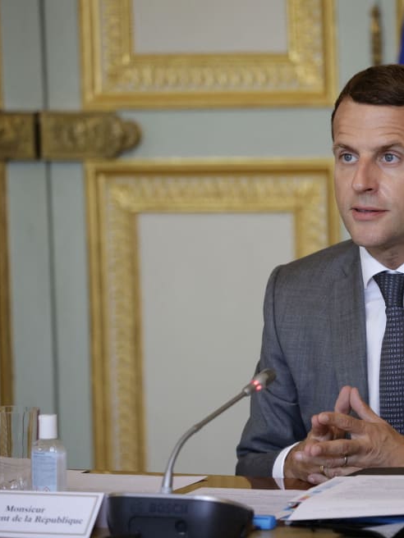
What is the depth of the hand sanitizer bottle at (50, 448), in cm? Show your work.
Edges: (49, 413), (48, 491)
True size ≈ 9.2 cm
Apparent size = √((49 - 48)² + (491 - 413)²) = 78 px
Focal length ≈ 4940 px
Depth = focal length · true size / apparent size = 4940 · 9.2 / 78 = 582.7 cm
